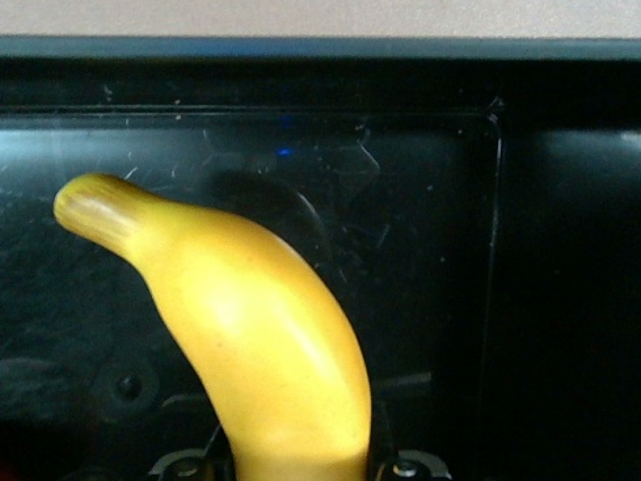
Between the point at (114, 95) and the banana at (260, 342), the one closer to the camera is the banana at (260, 342).
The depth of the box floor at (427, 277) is 20.5 centimetres.
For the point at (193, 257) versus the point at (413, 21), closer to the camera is the point at (193, 257).
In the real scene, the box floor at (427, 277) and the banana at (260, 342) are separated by 10.9 centimetres, point to point.
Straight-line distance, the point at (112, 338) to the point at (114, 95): 10.0 centimetres.
